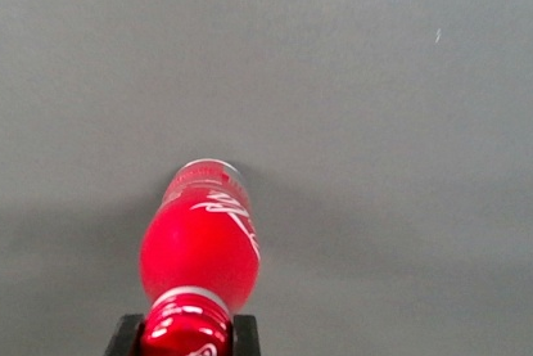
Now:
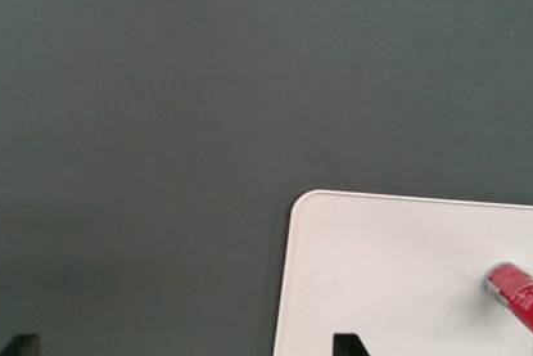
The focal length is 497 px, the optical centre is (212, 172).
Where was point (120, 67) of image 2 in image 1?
hidden
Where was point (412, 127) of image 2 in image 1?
out of view
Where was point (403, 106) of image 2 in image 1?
out of view
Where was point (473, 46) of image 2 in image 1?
out of view
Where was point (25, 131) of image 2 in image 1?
[39, 327]
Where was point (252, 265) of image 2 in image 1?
out of view
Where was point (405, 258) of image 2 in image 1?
out of view
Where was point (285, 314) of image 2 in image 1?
out of view
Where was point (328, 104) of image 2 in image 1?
out of view
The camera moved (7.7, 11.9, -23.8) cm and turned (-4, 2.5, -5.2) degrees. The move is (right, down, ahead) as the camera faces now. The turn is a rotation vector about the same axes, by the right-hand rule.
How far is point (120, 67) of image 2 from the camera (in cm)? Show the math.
Same point in image 1: hidden, so can't triangulate
Depth ≈ 56.4 cm
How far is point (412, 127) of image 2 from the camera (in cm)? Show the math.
Same point in image 1: out of view, so can't triangulate
Depth ≈ 59.0 cm
